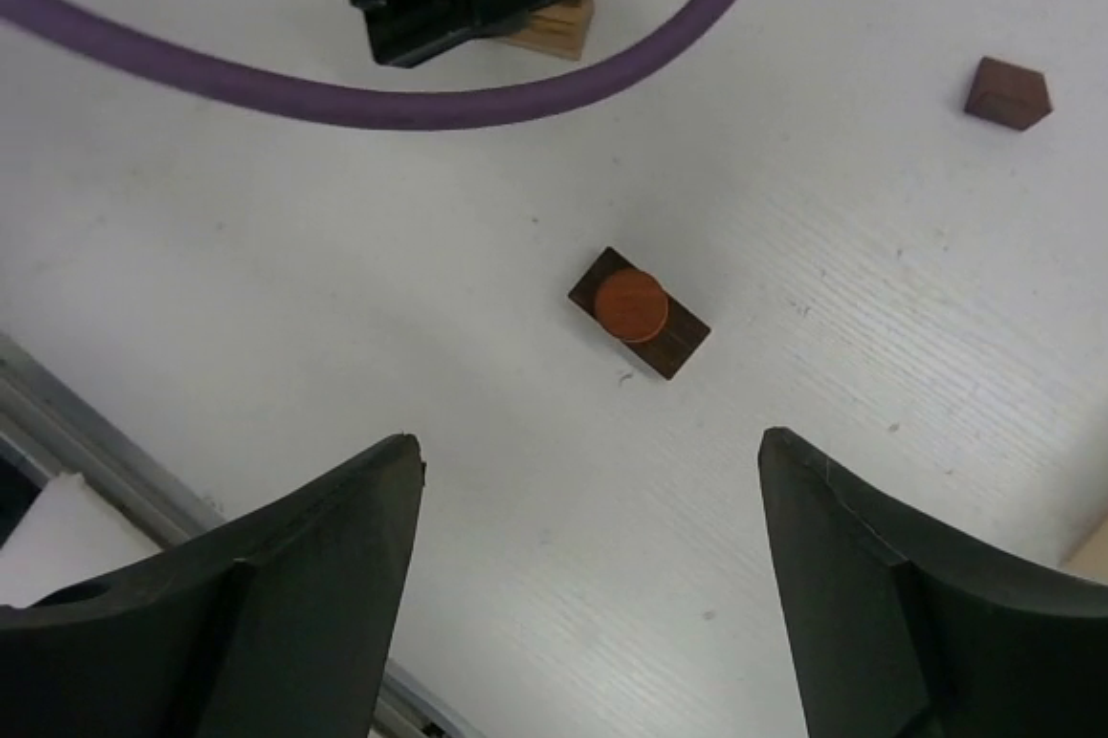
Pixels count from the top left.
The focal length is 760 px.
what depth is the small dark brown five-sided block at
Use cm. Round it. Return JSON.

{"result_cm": 33}

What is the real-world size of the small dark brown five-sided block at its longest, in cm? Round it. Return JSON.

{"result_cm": 4}

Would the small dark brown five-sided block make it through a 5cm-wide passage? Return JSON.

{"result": true}

